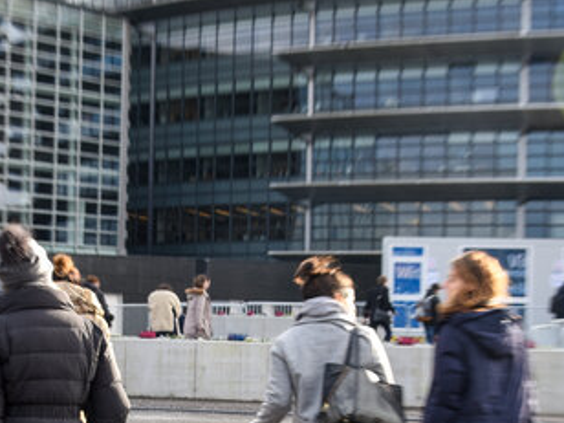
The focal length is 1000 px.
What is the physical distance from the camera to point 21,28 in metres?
43.6

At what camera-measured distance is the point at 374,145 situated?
170 ft

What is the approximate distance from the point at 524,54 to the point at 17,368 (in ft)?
162

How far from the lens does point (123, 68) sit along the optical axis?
51651 mm

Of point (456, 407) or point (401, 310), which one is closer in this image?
point (456, 407)

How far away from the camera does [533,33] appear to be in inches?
1931

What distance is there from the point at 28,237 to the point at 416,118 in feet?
157

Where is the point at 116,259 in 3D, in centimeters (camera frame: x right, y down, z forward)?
(-540, 154, 3237)

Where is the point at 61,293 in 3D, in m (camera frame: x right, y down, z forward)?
(-0.83, 0.31, 3.68)

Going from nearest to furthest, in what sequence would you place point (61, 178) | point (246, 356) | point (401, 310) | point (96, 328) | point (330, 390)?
point (96, 328), point (330, 390), point (246, 356), point (401, 310), point (61, 178)

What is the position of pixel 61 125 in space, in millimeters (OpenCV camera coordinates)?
(-10381, -4079, 46784)

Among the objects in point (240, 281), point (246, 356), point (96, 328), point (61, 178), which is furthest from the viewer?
point (61, 178)

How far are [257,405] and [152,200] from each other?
39.7m

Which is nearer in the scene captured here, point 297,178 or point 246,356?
point 246,356

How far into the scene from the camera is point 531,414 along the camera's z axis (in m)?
4.95

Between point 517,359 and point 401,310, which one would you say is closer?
point 517,359

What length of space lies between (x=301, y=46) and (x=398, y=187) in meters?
8.54

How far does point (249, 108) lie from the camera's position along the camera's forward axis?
2105 inches

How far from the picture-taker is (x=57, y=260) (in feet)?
25.5

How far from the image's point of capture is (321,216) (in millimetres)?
52686

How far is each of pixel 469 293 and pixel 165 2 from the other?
5020 centimetres

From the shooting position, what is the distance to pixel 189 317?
1923 cm

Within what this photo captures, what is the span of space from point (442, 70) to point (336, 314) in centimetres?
4768
